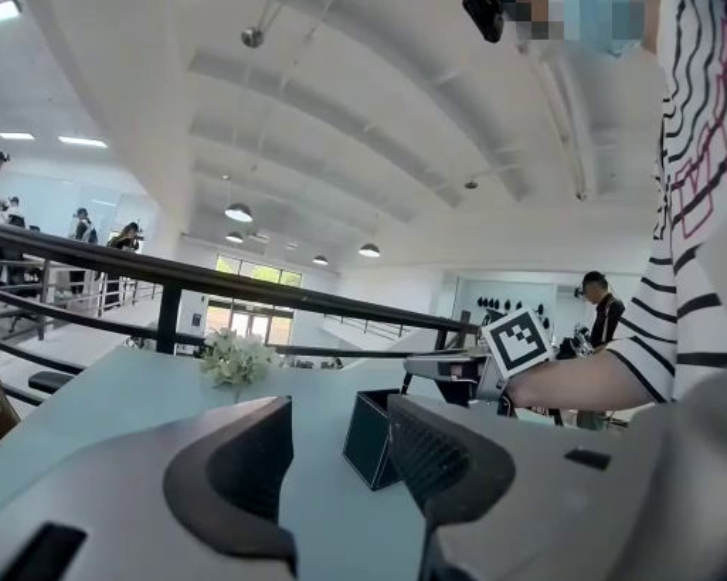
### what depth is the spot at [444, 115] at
2.35 meters

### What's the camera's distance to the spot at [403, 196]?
5.17 meters

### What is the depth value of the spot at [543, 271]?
3.57 meters

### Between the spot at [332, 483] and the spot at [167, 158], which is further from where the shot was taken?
the spot at [167, 158]

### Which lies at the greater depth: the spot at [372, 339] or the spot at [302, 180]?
the spot at [372, 339]

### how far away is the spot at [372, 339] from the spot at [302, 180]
4.89 meters

